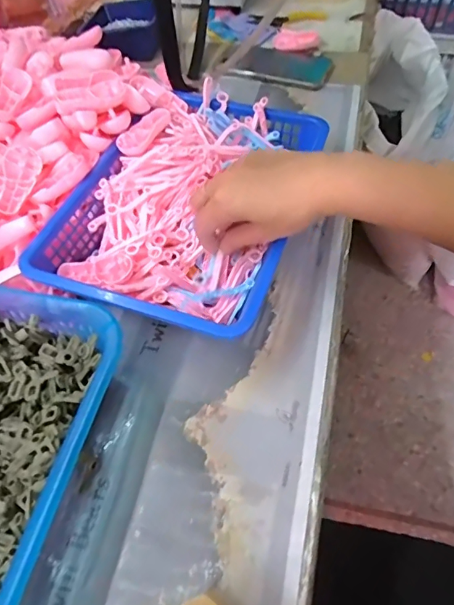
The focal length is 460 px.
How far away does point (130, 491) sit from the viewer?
346 mm

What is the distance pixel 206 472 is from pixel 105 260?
211 mm

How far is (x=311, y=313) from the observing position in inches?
16.92

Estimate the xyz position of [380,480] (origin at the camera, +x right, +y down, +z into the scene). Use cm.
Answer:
(33.5, 38.9, 99.7)

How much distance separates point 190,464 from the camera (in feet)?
1.151

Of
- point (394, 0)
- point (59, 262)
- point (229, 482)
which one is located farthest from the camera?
point (394, 0)

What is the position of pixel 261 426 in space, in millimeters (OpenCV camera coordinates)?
(28, 100, 369)

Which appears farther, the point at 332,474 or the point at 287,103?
the point at 332,474

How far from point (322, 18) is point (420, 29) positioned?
0.438 metres

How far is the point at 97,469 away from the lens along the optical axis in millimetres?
354

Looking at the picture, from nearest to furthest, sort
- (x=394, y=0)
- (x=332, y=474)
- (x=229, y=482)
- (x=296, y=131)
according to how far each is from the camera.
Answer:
(x=229, y=482)
(x=296, y=131)
(x=332, y=474)
(x=394, y=0)

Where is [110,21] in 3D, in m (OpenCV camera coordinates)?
(-0.183, -0.441, 0.715)

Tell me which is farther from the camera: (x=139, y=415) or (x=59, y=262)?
(x=59, y=262)

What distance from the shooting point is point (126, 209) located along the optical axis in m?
0.448

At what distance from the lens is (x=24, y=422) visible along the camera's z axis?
34.0 centimetres

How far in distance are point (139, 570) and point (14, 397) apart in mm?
157

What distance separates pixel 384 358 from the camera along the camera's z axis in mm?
1164

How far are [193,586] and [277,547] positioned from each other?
62mm

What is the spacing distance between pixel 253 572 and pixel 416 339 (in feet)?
3.339

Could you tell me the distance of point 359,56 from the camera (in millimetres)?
671

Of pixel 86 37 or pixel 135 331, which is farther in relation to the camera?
pixel 86 37

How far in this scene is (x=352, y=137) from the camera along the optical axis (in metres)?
0.575

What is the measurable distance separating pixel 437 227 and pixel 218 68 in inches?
18.55
